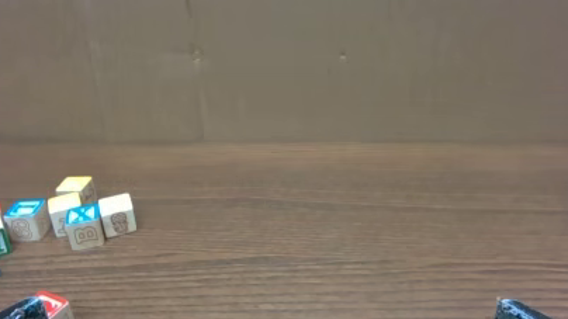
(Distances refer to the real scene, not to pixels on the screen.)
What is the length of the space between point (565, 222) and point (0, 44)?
721 mm

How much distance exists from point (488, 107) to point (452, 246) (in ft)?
0.820

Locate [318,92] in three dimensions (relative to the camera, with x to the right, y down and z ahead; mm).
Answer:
(45, -88, 598)

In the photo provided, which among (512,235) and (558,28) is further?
(558,28)

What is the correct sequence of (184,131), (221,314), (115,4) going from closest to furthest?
(221,314) < (115,4) < (184,131)

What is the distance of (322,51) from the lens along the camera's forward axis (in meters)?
0.574

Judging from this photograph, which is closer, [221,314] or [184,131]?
[221,314]

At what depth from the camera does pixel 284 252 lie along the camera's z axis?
415 mm

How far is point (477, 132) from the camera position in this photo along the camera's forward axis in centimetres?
60.4

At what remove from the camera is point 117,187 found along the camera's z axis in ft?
1.760

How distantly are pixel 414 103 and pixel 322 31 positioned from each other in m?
0.150

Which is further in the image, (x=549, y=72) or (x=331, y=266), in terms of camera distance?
(x=549, y=72)

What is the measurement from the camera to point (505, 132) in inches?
23.66

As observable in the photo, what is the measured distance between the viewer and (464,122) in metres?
0.599

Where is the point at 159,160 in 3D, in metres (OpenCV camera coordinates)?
(-0.165, 0.002, 0.597)

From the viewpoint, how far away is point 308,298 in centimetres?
36.0

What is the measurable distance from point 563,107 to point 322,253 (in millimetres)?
388

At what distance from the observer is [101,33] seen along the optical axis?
1.941ft

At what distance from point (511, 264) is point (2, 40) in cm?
67.2

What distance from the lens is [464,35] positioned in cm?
55.1

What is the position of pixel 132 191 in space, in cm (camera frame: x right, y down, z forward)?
(-17.6, 3.8, 52.4)

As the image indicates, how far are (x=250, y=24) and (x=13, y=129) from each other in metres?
0.403

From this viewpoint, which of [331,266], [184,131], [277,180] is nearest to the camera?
[331,266]
